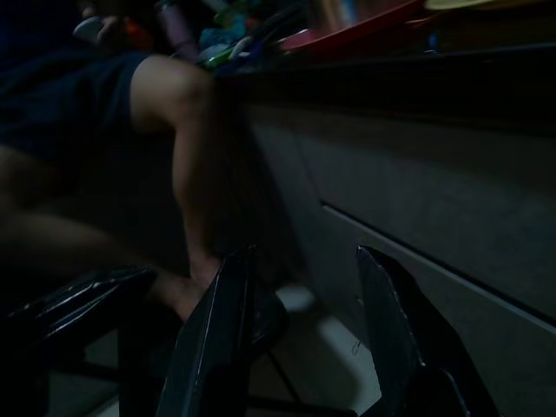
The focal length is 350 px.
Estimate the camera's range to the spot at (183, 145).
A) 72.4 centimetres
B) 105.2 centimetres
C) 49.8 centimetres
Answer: A)
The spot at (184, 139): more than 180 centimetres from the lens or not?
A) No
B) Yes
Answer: A)
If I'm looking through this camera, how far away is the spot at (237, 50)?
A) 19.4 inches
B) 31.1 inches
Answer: B)
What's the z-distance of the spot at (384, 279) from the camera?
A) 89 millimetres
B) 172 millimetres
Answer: A)
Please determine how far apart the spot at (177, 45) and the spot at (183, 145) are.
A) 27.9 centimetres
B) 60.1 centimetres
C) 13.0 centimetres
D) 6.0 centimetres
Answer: B)
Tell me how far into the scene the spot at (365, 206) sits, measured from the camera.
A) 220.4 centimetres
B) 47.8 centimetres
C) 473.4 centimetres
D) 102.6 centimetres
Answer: B)
